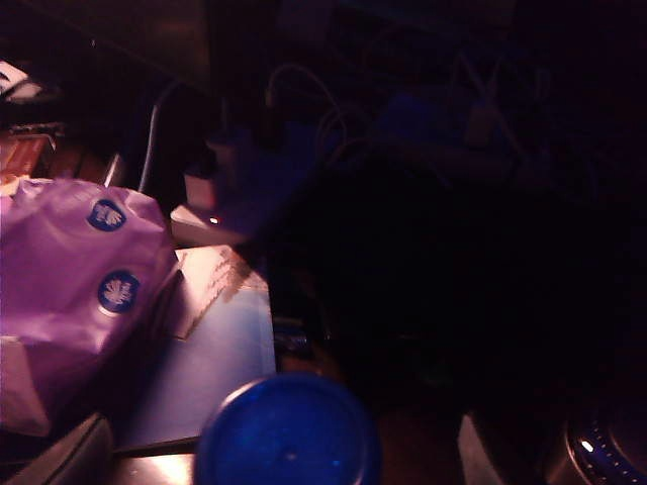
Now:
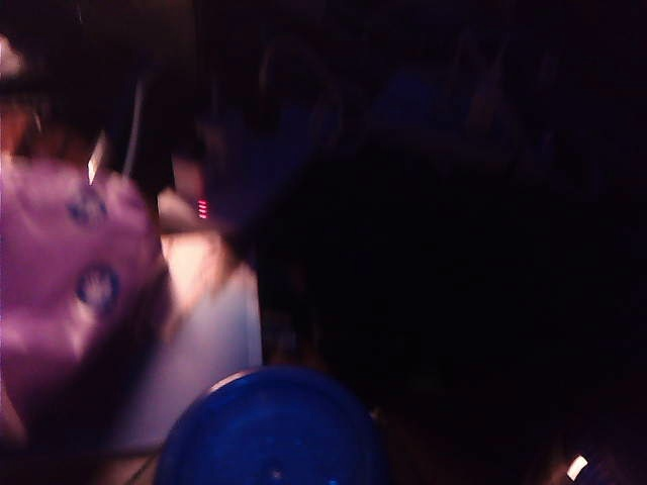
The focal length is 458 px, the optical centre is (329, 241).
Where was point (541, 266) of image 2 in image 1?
[545, 268]
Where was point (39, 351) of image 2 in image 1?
[64, 348]
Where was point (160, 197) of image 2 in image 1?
[173, 213]
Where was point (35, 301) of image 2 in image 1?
[59, 303]
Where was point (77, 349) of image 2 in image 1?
[98, 346]
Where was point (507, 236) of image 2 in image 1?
[511, 242]
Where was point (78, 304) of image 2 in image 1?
[99, 307]
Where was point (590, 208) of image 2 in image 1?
[592, 213]
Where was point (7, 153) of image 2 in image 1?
[27, 175]
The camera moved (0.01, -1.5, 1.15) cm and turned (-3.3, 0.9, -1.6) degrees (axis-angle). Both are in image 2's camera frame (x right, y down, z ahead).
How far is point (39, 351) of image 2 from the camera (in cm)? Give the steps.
In image 1: (64, 348)
Lens distortion: small
Corrected for the turn = (64, 348) rotated by (3.3, -0.9, 1.6) degrees = (55, 314)
Disparity in y = 314 - 351 = -37 px
Pixels from centre = 314 - 241 = 73 px
Depth = (focal length · move down - pixels from centre · move ahead) / disparity = (458 · (-1.5) - 73 · 1.15) / (-37) = (-687 - 83.95) / (-37) = -770.95 / (-37) = 20.8 cm
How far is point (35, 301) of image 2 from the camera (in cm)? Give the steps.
In image 1: (59, 303)
Lens distortion: small
Corrected for the turn = (59, 303) rotated by (3.3, -0.9, 1.6) degrees = (50, 269)
Disparity in y = 269 - 301 = -32 px
Pixels from centre = 269 - 241 = 28 px
Depth = (focal length · move down - pixels from centre · move ahead) / disparity = (458 · (-1.5) - 28 · 1.15) / (-32) = (-687 - 32.2) / (-32) = -719.2 / (-32) = 22.5 cm
